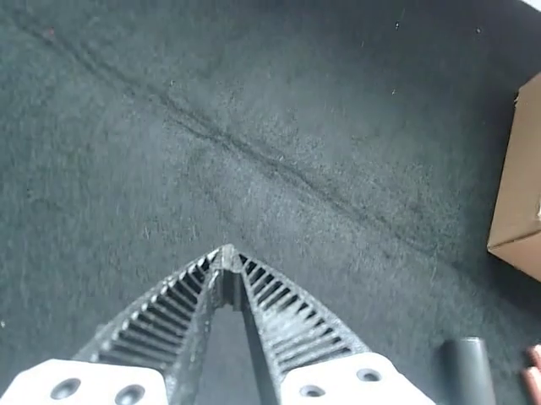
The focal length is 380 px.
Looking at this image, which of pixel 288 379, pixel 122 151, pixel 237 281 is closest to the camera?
pixel 288 379

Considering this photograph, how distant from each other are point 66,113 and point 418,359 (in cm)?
18.3

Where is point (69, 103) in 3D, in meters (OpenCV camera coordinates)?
(-0.083, -0.040, 0.166)

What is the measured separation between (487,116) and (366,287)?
0.148 meters

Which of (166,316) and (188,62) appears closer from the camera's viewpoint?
(166,316)

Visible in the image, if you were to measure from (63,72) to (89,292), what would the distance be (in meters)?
0.098

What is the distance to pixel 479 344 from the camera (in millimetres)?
169

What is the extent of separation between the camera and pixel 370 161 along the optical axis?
19.6 cm

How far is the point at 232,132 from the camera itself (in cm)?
18.1

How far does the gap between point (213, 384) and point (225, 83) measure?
0.134 metres

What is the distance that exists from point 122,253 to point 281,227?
6.7cm

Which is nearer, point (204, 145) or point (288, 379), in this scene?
point (288, 379)

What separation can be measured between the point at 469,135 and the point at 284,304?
0.187 meters

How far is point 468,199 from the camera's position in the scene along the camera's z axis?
0.208m

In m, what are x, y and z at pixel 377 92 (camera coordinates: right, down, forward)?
(0.066, -0.059, 0.219)

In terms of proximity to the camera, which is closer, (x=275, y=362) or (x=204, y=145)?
(x=275, y=362)

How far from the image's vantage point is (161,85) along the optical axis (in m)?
0.181

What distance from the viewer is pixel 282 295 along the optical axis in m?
0.101

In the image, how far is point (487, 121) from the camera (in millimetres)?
239

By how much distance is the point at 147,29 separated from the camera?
0.633 ft

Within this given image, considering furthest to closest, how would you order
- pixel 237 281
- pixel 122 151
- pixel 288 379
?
pixel 122 151
pixel 237 281
pixel 288 379

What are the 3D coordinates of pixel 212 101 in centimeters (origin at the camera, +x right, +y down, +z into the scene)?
(-2.4, -4.6, 18.5)

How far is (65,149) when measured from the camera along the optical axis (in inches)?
6.23
